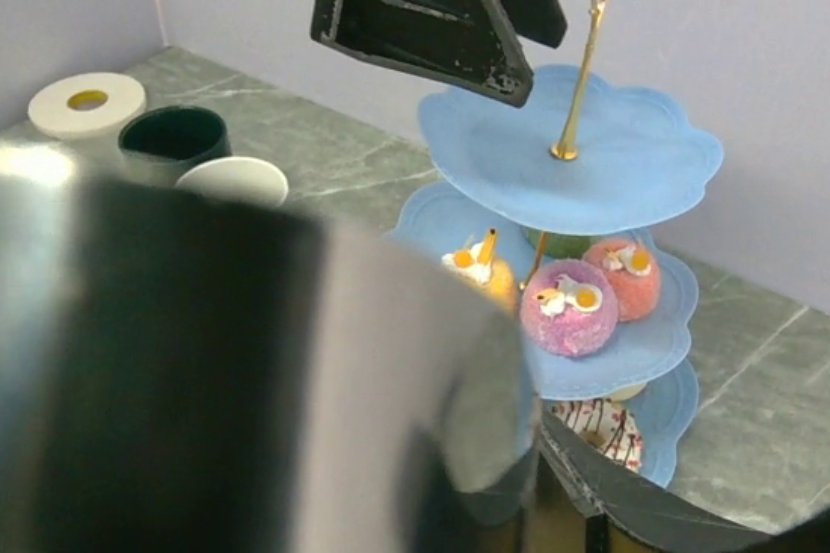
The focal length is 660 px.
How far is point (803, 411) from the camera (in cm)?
49.2
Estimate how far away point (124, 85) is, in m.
0.74
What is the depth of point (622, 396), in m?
0.45
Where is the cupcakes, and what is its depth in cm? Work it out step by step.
Pixel: (571, 315)
Edges: (569, 260), (569, 357)
Size in pixels = 357 - 260 = 97 px
Real size ≈ 5.6 cm
Distance = focal length × real size / size in pixels = 660 × 5.6 / 97 = 38.1 cm
